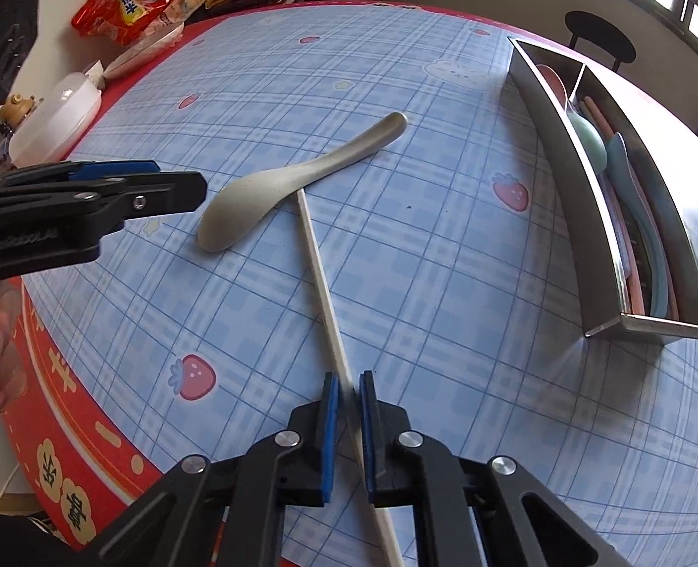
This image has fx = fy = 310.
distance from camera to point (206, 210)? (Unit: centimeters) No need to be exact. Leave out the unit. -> 17
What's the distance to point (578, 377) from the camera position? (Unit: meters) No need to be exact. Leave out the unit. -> 0.12
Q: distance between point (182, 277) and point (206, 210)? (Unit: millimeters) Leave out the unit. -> 43
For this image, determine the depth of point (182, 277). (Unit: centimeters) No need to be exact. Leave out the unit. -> 16
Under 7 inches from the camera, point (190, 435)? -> yes
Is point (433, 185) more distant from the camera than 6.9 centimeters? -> yes
